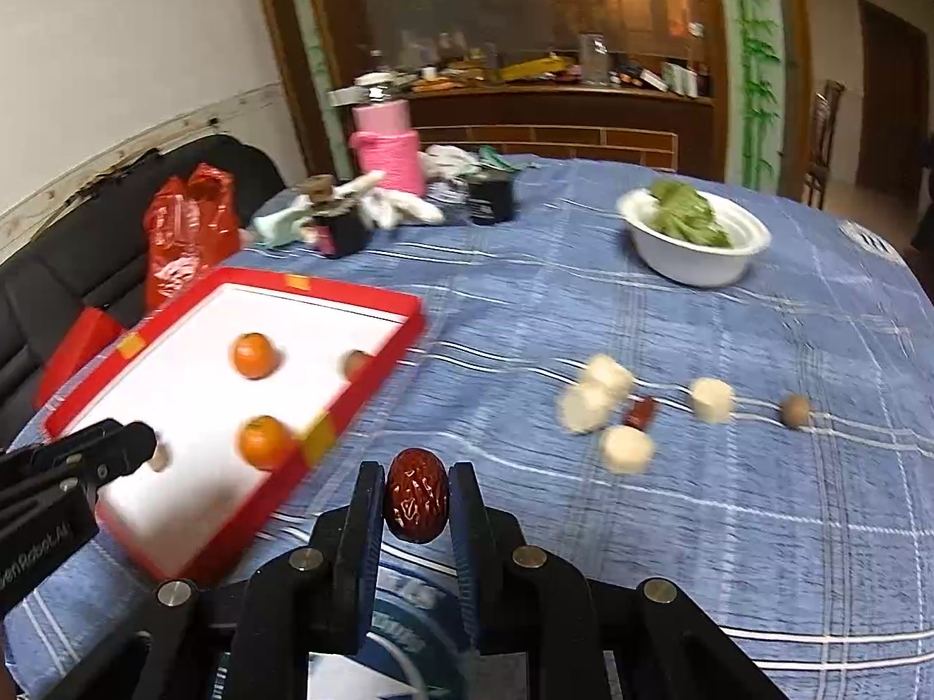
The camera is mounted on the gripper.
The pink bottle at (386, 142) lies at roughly 49.7 cm from the camera.
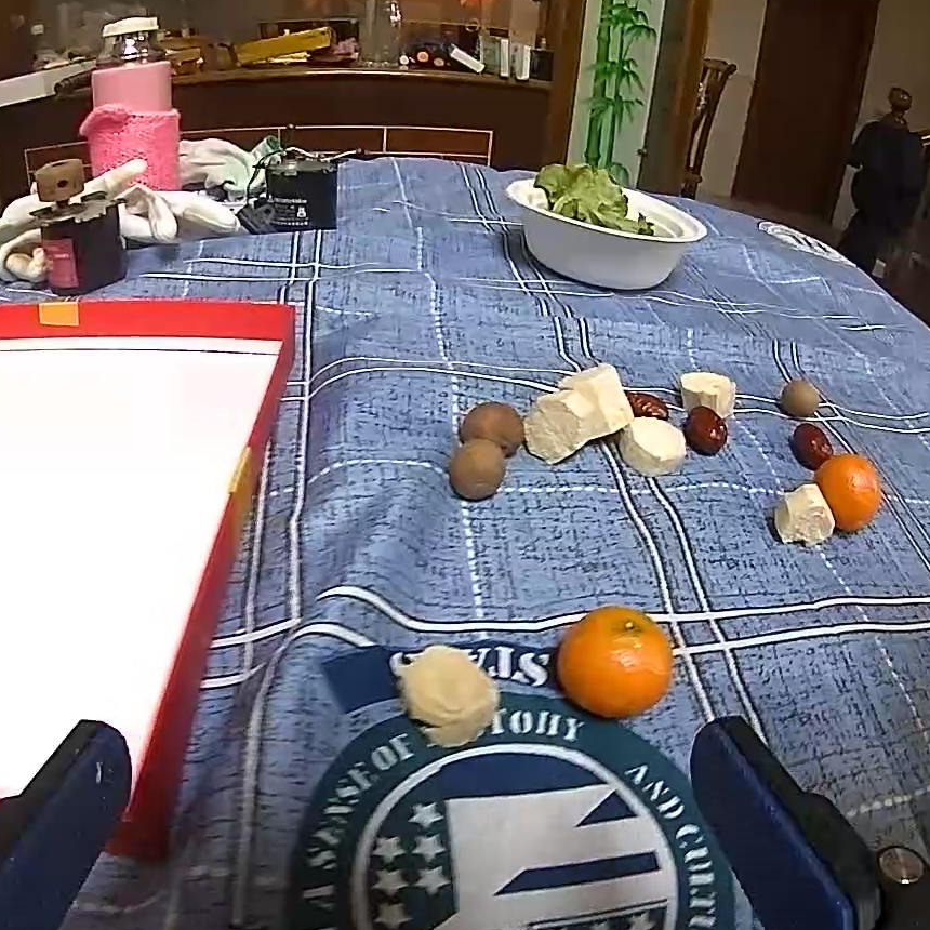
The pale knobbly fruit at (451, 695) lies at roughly 17.5 cm from the camera.
